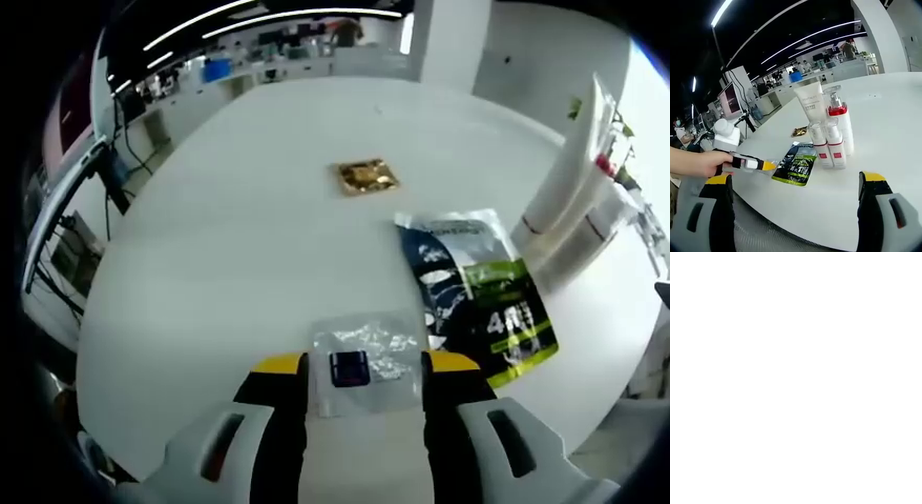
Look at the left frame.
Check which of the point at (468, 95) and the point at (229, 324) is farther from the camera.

the point at (468, 95)

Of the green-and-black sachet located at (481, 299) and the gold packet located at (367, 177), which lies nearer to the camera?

the green-and-black sachet

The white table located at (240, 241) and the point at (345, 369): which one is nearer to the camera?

the point at (345, 369)

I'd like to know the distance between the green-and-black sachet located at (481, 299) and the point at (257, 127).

42.9cm

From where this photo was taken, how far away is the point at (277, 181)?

23.5cm

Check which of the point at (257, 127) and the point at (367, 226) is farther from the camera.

the point at (257, 127)

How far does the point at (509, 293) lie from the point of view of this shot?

13.6cm

